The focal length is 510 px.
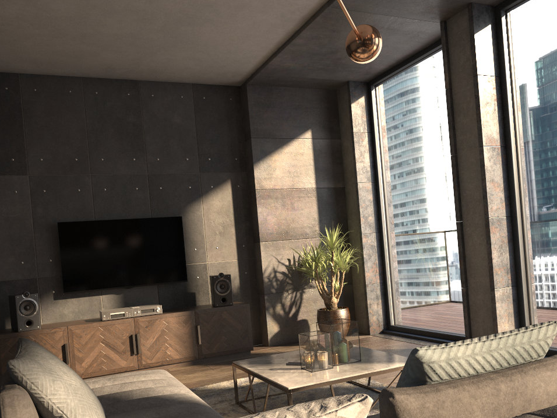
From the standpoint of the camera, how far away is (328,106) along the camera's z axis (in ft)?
21.2

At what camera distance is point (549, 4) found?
4177mm

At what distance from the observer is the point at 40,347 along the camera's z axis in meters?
2.07

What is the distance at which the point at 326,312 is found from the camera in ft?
18.4

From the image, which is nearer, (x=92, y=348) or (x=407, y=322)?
(x=92, y=348)

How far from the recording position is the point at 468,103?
458 centimetres

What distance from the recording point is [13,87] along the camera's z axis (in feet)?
17.1

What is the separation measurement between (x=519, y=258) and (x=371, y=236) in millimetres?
1992

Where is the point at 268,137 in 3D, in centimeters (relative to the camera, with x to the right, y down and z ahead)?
(-11, -82, 608)

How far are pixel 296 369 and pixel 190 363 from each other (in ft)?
7.44

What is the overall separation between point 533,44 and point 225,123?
3.23 m

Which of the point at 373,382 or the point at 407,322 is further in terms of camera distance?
the point at 407,322

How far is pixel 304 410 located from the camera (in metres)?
1.05

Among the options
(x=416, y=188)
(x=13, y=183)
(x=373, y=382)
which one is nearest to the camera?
(x=373, y=382)

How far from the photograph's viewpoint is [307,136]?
630 cm

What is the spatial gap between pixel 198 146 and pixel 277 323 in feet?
7.26

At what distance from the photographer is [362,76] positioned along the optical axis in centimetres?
613

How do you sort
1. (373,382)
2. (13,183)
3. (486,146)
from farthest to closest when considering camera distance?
(13,183) → (486,146) → (373,382)

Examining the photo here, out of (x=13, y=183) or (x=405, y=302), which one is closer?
(x=13, y=183)

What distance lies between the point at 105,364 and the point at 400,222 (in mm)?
3493

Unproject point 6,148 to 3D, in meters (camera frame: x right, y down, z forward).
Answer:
(-2.67, -0.58, 5.11)

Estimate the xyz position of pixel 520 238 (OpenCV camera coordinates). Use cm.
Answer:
(205, 25, 438)

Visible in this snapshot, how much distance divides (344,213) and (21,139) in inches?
144
